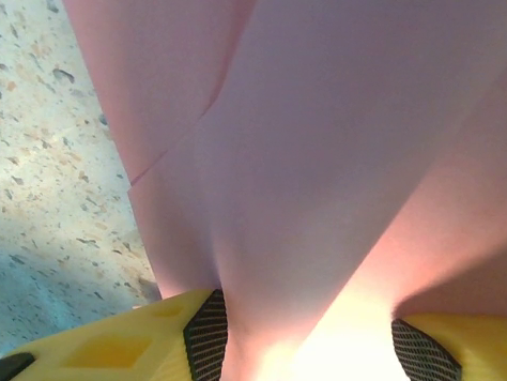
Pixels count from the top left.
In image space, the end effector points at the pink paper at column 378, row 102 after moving up.
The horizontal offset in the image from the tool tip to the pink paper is 0.8 cm right.
